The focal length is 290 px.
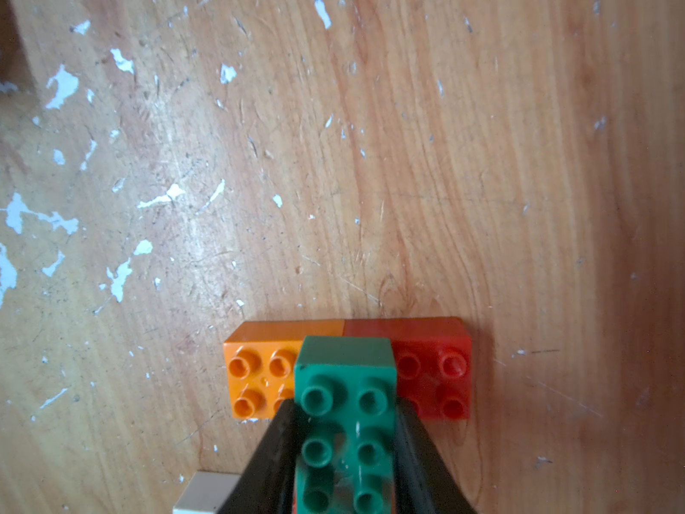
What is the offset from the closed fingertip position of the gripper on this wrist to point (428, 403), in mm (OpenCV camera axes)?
(30, 2, 11)

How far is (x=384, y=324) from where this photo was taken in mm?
121

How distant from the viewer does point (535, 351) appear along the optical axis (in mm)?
125

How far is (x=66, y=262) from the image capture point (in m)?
0.138

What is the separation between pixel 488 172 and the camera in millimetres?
114

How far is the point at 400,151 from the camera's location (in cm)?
11.6

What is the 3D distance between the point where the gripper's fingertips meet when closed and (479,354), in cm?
6.7

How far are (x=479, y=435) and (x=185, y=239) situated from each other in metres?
0.159

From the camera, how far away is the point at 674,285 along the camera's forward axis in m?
0.115

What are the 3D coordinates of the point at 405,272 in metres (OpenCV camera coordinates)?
(0.027, 0.006, 0.124)

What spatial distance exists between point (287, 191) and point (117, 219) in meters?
0.080

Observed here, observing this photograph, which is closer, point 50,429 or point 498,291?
point 498,291

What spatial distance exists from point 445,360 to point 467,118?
0.282ft

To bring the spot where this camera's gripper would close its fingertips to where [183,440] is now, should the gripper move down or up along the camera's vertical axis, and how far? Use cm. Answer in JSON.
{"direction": "down", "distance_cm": 3.8}

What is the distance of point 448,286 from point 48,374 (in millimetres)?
202

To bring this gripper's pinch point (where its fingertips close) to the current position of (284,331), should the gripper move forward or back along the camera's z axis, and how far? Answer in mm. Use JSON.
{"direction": "forward", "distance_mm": 26}

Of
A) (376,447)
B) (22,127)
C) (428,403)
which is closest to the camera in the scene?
(376,447)

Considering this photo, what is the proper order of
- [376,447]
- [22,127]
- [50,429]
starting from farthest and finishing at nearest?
1. [50,429]
2. [22,127]
3. [376,447]

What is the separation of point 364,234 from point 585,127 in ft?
0.303

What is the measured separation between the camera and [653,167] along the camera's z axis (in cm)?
10.8

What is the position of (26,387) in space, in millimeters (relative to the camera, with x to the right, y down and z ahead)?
(-164, 63, 152)

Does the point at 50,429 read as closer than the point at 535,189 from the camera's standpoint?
No

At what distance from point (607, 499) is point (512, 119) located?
166 millimetres

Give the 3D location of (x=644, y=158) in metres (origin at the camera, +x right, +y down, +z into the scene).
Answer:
(0.115, -0.035, 0.108)

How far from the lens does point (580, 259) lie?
11.7 centimetres

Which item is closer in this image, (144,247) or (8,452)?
(144,247)

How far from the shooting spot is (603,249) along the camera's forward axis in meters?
0.115
